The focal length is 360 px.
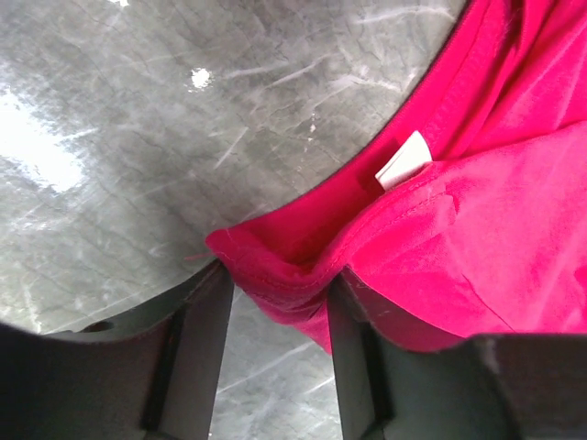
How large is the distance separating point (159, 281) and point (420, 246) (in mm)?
118

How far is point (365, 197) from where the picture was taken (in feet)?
0.526

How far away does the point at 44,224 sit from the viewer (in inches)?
4.85

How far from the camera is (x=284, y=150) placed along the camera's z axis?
0.147m

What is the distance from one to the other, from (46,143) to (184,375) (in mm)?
88

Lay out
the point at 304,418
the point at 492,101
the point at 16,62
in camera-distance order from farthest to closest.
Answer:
the point at 304,418
the point at 492,101
the point at 16,62

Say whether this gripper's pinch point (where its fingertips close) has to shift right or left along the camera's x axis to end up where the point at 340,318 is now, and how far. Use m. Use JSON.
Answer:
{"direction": "right", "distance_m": 0.020}

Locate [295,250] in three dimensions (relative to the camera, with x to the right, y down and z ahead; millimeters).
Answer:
(2, 12, 155)

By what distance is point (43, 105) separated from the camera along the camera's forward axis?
113mm

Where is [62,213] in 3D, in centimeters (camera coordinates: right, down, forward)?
(-8.0, -0.3, 12.4)

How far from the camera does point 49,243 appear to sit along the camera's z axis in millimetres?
126

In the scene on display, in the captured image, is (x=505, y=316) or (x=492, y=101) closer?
(x=492, y=101)

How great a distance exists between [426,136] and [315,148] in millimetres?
52

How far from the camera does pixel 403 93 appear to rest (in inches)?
6.23

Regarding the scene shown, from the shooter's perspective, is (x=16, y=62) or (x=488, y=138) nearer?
(x=16, y=62)

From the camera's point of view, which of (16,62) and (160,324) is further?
(16,62)

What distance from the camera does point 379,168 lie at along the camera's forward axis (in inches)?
6.28

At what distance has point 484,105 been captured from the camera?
0.162 meters

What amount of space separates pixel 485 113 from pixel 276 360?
0.506 feet

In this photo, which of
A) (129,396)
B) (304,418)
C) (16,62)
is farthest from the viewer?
(304,418)

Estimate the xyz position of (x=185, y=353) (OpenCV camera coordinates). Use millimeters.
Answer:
(-26, 33, 89)

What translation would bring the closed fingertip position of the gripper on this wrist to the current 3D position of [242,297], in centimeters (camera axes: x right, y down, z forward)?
(-1.6, 1.6, 1.1)

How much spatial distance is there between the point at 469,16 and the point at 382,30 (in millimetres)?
41

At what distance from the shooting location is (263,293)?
5.56 inches

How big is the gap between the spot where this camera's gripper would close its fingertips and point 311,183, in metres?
0.038

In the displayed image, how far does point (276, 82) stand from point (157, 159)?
2.10 inches

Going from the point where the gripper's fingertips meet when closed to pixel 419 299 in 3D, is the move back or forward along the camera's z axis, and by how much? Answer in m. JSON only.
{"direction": "forward", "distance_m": 0.034}
